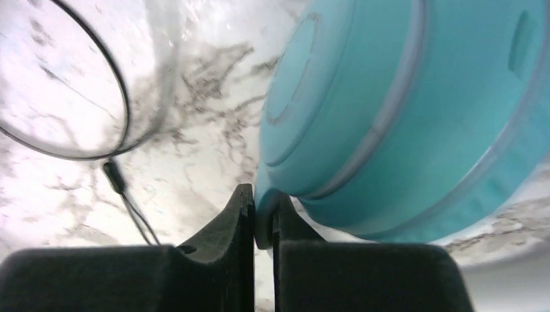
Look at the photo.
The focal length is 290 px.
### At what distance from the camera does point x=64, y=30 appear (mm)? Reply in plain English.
Looking through the camera, point x=64, y=30 is about 139 mm away.

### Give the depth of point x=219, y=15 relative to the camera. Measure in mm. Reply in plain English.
The depth of point x=219, y=15 is 124 mm.

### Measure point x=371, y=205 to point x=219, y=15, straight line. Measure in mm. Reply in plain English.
From point x=371, y=205 to point x=219, y=15 it is 98 mm.

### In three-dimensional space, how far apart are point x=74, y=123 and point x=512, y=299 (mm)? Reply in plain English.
Straight-line distance, point x=74, y=123 to point x=512, y=299: 304 mm.

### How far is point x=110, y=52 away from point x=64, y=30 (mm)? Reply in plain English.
The 3D distance between point x=110, y=52 and point x=64, y=30 comes to 23 mm.

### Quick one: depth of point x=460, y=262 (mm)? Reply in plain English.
Looking through the camera, point x=460, y=262 is about 189 mm away.

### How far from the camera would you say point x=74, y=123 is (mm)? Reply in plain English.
Point x=74, y=123 sits 171 mm from the camera.

